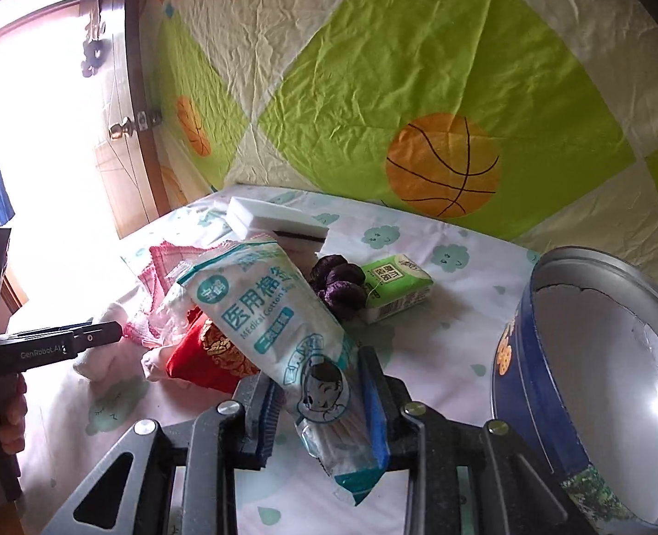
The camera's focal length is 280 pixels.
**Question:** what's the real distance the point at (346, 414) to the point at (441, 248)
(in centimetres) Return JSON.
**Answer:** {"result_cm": 28.2}

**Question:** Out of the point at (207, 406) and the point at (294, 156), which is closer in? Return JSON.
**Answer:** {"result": "point at (207, 406)"}

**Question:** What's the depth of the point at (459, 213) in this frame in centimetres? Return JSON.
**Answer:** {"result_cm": 34.8}

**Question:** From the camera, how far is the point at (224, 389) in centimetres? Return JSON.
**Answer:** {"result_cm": 15.1}

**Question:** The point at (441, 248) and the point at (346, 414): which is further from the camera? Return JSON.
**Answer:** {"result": "point at (441, 248)"}

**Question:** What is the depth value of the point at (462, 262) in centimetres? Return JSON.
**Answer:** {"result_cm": 30.0}

